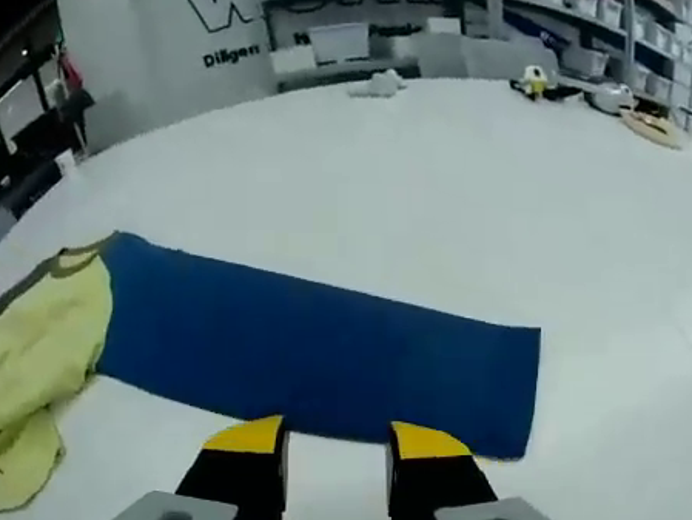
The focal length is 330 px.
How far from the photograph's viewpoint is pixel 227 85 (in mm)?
2227

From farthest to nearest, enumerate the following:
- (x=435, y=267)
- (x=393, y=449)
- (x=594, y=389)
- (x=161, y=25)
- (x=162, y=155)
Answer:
(x=161, y=25) > (x=162, y=155) > (x=435, y=267) > (x=594, y=389) > (x=393, y=449)

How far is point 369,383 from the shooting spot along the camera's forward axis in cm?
17.5

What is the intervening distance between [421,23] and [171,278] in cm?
275.9

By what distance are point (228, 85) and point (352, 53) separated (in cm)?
102.4

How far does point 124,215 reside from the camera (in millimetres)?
410

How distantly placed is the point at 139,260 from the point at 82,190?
1.730ft

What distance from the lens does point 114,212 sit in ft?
1.398

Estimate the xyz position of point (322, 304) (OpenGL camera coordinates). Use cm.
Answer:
(-1.6, -3.1, -22.6)

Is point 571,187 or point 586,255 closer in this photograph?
point 586,255

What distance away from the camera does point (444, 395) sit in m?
0.163

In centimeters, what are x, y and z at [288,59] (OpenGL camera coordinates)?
(-33.4, 123.8, -171.7)

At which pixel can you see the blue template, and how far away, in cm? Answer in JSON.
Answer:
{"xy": [313, 351], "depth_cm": 19.7}

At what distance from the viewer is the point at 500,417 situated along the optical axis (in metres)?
0.146

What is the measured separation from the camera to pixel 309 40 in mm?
2110

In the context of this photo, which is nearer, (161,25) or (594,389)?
(594,389)

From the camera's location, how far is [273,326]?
0.706 ft

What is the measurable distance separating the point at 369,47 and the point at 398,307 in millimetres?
2290
